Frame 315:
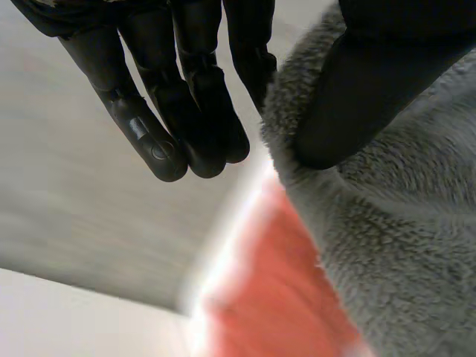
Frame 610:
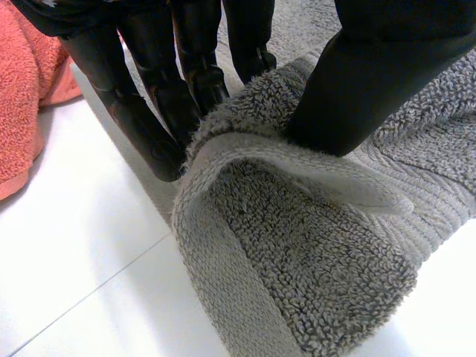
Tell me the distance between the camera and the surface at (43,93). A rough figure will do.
9 inches

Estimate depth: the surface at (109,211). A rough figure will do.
7 inches

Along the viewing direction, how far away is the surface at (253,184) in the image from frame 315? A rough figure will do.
23 inches

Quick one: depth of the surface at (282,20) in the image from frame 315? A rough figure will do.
22 inches

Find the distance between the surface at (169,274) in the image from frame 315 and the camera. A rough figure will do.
23 inches

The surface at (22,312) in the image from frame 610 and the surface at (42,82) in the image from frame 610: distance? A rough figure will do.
7 inches

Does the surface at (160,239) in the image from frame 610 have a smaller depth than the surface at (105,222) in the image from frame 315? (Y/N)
Y

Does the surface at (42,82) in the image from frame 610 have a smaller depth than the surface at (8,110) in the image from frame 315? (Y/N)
Y

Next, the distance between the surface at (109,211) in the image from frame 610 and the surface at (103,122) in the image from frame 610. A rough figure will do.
3 inches

